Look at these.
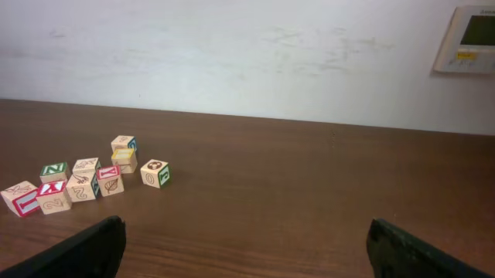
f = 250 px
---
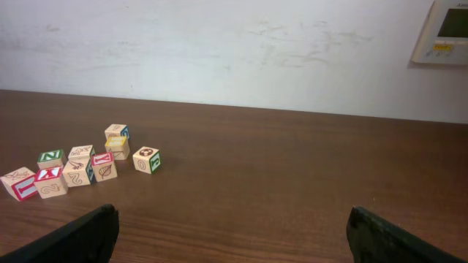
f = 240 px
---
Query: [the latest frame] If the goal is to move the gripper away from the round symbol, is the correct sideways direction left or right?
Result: Right.
